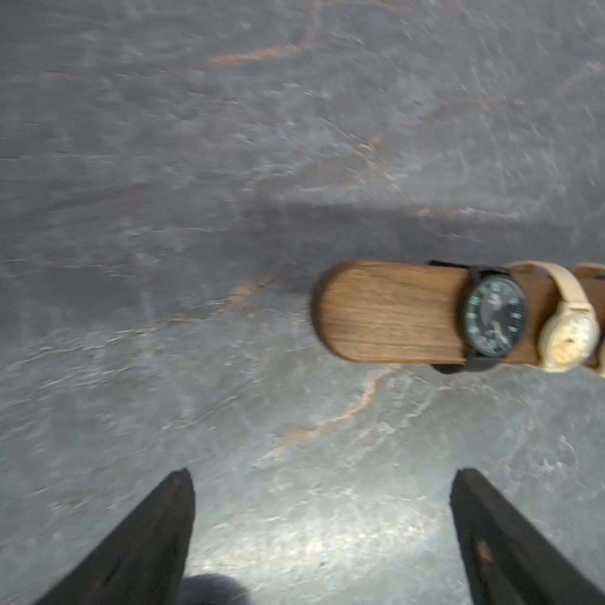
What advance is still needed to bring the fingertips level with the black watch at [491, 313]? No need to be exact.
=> Roughly 9 centimeters
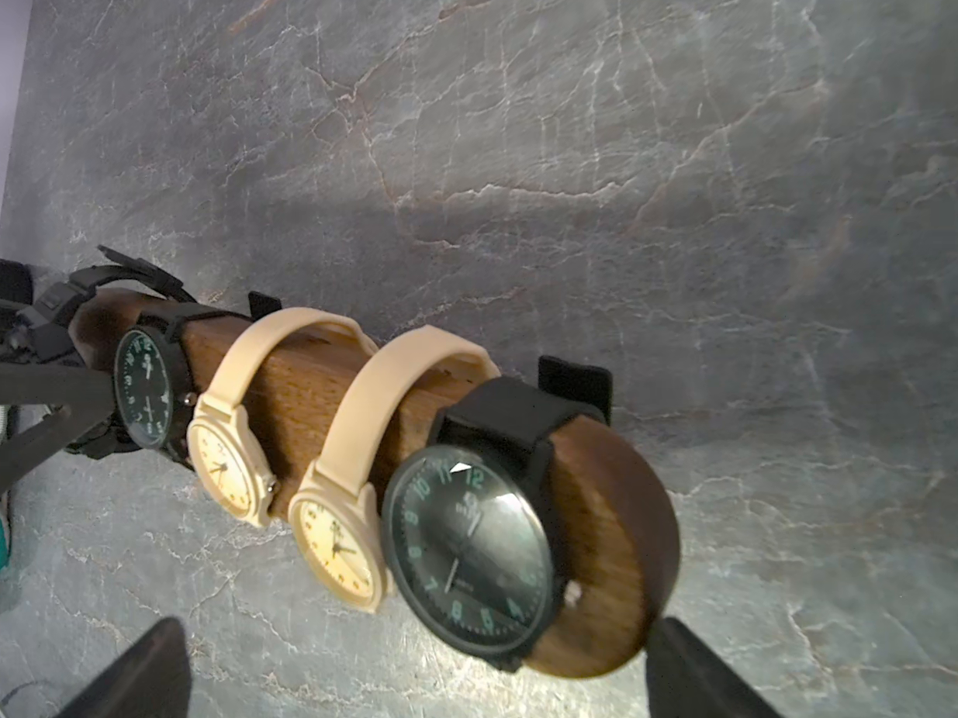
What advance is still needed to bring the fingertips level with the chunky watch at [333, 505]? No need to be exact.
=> Roughly 3 centimeters
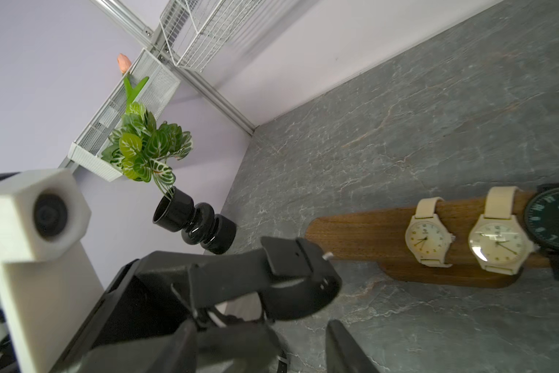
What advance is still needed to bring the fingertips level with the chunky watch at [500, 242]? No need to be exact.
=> Roughly 8 centimeters
